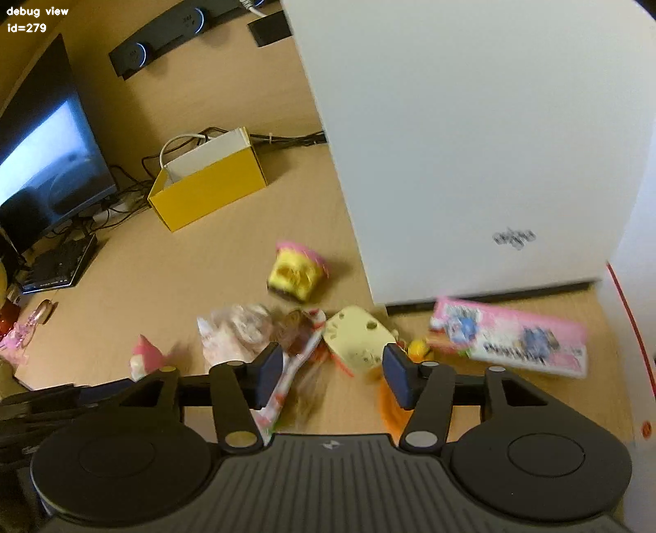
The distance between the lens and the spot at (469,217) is 161 millimeters.
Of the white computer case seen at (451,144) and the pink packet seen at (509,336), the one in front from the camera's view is the white computer case.
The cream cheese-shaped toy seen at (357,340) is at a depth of 189 millimeters.
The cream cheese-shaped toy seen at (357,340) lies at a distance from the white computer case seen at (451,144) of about 125 millimeters.
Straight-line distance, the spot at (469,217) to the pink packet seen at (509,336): 74 millimeters.
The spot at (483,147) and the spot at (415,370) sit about 114 millimeters from each other.
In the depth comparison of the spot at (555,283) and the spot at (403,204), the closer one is the spot at (403,204).
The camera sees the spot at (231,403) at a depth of 74 millimeters.
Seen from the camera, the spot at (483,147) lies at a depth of 128 millimeters.
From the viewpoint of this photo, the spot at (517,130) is 118 millimeters away.
